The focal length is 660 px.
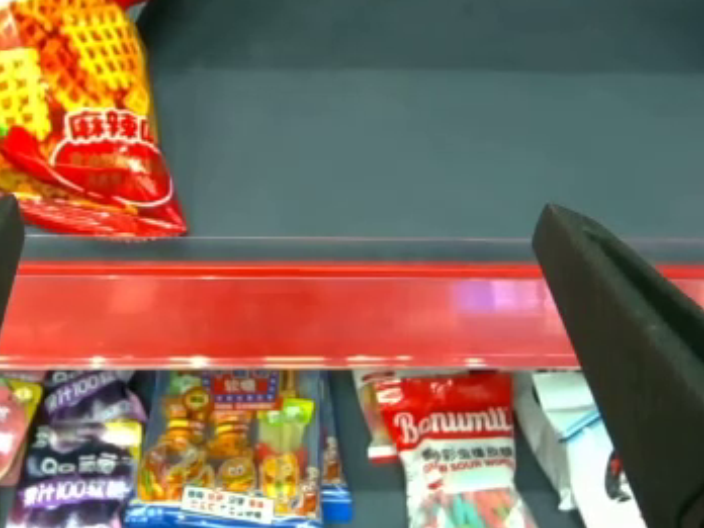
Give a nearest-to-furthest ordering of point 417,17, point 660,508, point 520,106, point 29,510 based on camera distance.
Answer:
point 660,508, point 520,106, point 417,17, point 29,510

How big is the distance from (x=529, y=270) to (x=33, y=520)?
1.602 ft

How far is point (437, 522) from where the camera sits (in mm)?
580

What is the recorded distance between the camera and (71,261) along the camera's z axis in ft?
0.741

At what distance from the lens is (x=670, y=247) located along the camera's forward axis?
0.267 metres

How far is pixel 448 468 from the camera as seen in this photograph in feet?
1.996

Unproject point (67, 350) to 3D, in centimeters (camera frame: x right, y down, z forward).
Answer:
(-10.7, 3.3, 23.6)

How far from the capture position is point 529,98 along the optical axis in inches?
13.03

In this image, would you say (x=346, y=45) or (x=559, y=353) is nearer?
(x=559, y=353)

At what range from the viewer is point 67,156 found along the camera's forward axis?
0.694 feet

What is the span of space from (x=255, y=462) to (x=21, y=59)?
0.452 metres

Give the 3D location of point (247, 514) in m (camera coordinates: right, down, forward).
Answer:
(-0.089, 0.212, 0.553)

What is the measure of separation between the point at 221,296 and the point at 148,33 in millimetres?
187

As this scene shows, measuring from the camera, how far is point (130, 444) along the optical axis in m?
0.585

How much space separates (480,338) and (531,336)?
0.73 inches

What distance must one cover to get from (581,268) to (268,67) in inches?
9.63

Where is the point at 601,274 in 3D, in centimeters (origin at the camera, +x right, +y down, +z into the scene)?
(3.9, 0.2, 11.3)

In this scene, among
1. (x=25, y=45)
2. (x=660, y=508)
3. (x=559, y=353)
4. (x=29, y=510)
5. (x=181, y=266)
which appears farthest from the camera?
(x=29, y=510)

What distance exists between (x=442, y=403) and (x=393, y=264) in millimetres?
423

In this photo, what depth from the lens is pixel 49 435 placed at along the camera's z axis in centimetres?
57.6

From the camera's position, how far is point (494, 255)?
0.252m

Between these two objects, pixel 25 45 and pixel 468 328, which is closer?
pixel 25 45

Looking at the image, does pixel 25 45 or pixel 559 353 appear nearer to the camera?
pixel 25 45
